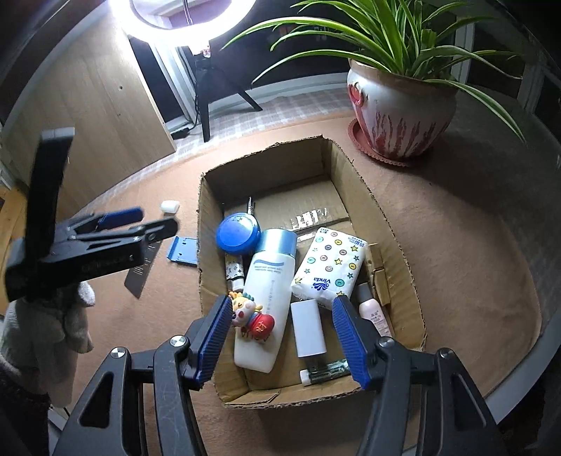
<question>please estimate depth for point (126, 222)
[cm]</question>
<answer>about 20.2 cm</answer>
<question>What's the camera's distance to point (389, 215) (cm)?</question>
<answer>about 24.5 cm</answer>
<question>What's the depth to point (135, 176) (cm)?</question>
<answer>about 41.1 cm</answer>
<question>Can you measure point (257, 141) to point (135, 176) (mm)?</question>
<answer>about 307 mm</answer>
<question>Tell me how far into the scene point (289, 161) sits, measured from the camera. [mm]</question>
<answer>about 261 mm</answer>
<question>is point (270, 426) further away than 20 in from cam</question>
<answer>nope</answer>
